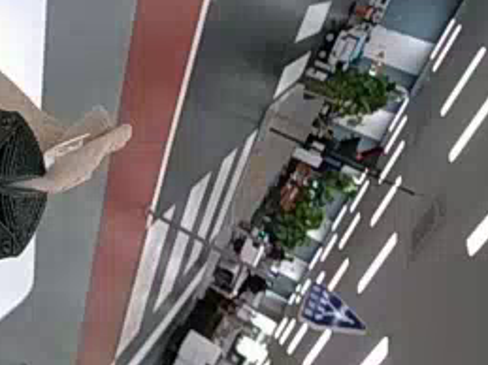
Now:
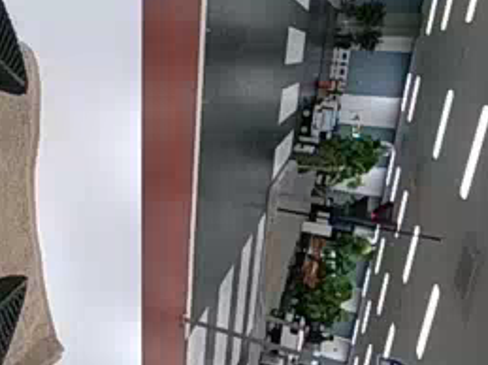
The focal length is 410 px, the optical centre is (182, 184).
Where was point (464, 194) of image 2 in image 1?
[452, 158]
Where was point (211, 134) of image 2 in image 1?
[216, 36]
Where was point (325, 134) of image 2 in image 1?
[341, 64]
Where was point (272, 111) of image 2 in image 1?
[291, 26]
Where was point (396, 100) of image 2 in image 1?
[429, 45]
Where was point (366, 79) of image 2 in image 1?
[406, 15]
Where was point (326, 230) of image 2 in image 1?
[316, 161]
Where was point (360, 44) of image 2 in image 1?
out of view
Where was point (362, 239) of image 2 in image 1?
[348, 178]
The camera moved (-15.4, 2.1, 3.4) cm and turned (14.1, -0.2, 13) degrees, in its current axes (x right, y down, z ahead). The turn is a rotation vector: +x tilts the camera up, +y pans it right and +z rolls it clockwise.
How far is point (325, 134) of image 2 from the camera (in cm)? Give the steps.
In image 1: (341, 64)
Lens distortion: small
Corrected for the turn = (341, 64) rotated by (-14.1, 0.2, -13) degrees = (316, 136)
Shift in x = 316 − 325 = -9 px, too small to triangulate
Depth ≈ 951.9 cm
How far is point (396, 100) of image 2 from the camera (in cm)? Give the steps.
In image 1: (429, 45)
Lens distortion: small
Corrected for the turn = (429, 45) rotated by (-14.1, 0.2, -13) degrees = (391, 102)
Shift in x = 391 − 396 = -5 px, too small to triangulate
Depth ≈ 1433.7 cm
